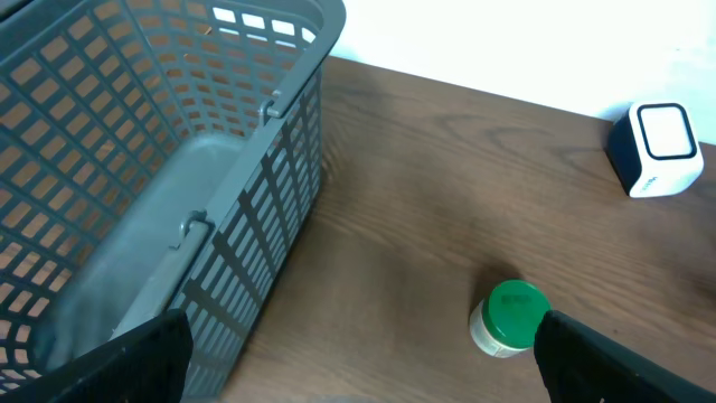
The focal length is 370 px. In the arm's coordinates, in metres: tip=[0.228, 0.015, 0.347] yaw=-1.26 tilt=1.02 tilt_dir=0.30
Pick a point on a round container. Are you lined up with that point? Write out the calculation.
Round container: at (508, 314)
Where the gripper would land if it went straight down: below the picture
Error right in the picture: about 0.156 m
Error up in the picture: about 0.078 m
Picture right, in the arm's axes = (cos(yaw), sin(yaw)) = (cos(-1.26), sin(-1.26)) = (0.306, -0.952)
Picture up, in the arm's axes = (-sin(yaw), cos(yaw)) = (0.952, 0.306)
Move = error right * picture right + error up * picture up = 0.156 * (0.306, -0.952) + 0.078 * (0.952, 0.306) = (0.122, -0.125) m
New position = tip + move = (0.228, 0.015) + (0.122, -0.125) = (0.350, -0.110) m
Distance to move = sqrt(0.122^2 + (-0.125)^2) = 0.175 m
Lined up (within 0.02 m)? 0.175 >= 0.02, so no
